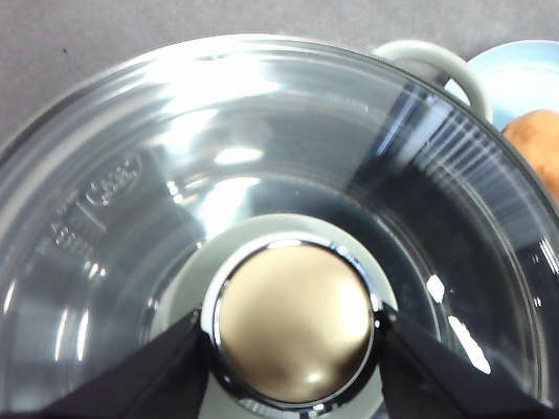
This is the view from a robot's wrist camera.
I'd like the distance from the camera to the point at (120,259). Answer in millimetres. ~196 mm
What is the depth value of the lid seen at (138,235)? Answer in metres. ~0.197 m
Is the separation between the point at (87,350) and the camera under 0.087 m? no
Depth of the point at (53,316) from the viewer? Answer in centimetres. ~18.4 cm
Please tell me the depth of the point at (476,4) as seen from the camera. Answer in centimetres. ~38.8 cm
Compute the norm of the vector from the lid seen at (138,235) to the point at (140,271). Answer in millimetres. ~15 mm
